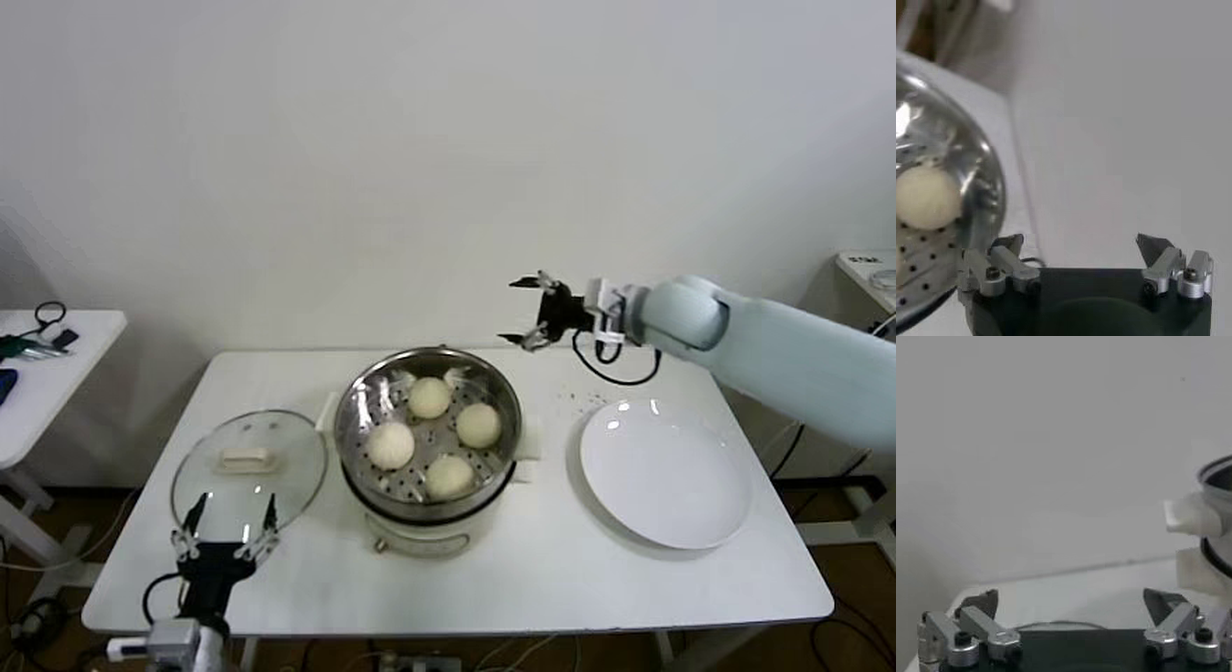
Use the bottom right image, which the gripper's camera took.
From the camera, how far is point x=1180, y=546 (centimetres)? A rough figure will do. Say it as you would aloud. seventy-one centimetres
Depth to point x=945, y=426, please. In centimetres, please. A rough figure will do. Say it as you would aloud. sixty-eight centimetres
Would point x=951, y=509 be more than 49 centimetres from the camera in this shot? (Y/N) Y
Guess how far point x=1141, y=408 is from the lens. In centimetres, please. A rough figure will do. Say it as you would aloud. sixty-five centimetres
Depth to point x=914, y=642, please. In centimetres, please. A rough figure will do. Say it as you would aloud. seventy-nine centimetres
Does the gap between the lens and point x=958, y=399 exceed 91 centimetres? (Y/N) N
